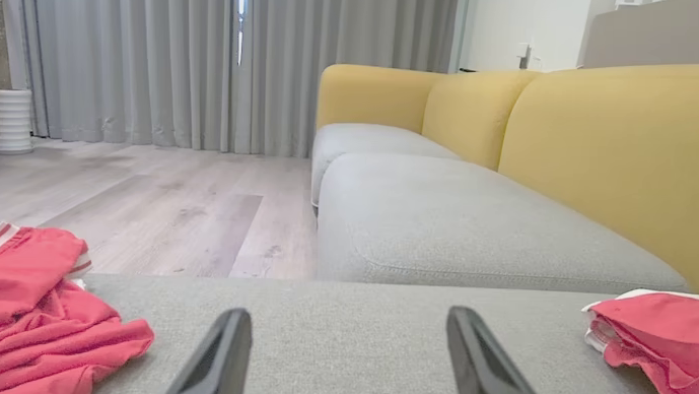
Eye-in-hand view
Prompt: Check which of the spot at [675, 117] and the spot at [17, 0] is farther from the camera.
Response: Probably the spot at [17, 0].

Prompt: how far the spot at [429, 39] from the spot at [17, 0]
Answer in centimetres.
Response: The distance is about 284 centimeters.

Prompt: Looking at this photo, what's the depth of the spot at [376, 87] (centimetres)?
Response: Estimated at 294 centimeters.

